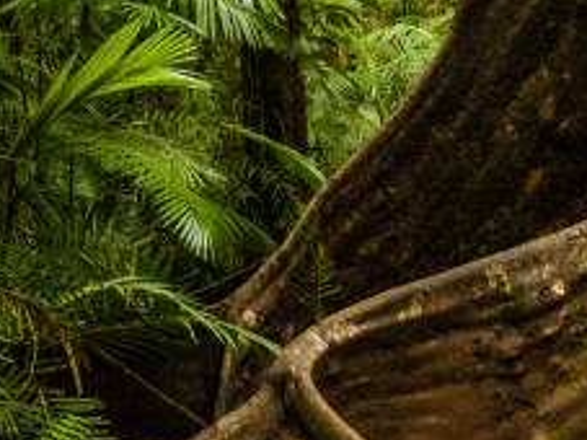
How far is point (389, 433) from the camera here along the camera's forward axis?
3.49 m

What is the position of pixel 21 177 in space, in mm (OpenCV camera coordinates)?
(-1099, -176, 4201)

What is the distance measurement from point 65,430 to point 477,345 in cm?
144

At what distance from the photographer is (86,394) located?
456 centimetres

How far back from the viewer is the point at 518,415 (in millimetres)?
3470

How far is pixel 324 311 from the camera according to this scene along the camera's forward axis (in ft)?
14.3

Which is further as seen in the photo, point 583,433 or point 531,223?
point 531,223

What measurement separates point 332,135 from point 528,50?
225 cm

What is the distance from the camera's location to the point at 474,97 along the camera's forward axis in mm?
4545

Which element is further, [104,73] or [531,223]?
[531,223]

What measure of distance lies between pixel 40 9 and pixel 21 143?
1360mm

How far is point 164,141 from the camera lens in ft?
15.2

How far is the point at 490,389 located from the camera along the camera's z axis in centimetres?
347

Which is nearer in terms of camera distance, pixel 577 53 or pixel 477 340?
pixel 477 340

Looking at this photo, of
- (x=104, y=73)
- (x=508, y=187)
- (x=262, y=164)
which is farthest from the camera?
(x=262, y=164)

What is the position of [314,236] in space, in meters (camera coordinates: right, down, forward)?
(0.11, 0.08, 4.46)

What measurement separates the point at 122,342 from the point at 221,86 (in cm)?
259

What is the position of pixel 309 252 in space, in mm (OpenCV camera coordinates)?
(85, 152, 4464)

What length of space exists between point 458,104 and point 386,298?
1.41 metres

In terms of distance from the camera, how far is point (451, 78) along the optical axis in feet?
15.1

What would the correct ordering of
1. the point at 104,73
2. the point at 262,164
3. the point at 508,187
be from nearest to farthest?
1. the point at 104,73
2. the point at 508,187
3. the point at 262,164

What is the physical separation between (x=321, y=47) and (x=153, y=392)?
294 cm

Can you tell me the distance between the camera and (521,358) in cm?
345
